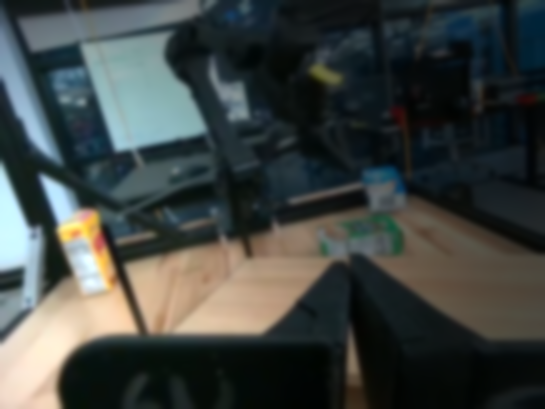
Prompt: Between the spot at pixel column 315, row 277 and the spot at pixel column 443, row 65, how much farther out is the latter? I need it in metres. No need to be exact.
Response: Roughly 1.8 m

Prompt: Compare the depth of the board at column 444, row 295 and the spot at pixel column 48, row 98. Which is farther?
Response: The spot at pixel column 48, row 98

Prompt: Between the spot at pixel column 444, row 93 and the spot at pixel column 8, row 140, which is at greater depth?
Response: The spot at pixel column 444, row 93

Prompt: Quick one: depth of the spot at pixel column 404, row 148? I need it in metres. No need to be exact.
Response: Roughly 2.6 m

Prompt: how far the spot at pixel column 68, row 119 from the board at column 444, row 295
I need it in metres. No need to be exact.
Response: Roughly 3.8 m

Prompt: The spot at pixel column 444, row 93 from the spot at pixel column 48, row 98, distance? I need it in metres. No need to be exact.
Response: Roughly 3.3 m

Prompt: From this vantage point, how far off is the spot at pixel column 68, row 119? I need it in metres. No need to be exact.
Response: Roughly 3.5 m

